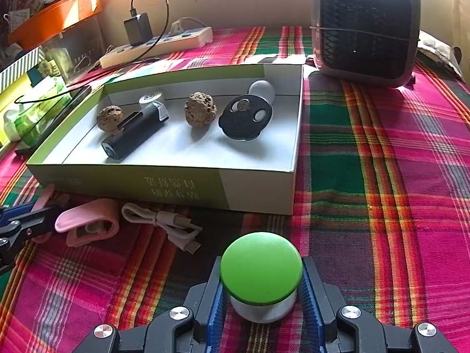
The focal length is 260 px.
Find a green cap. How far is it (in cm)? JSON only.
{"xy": [262, 265], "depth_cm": 10.1}
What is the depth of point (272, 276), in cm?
9.8
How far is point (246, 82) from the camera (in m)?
0.23
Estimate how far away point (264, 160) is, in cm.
18.0
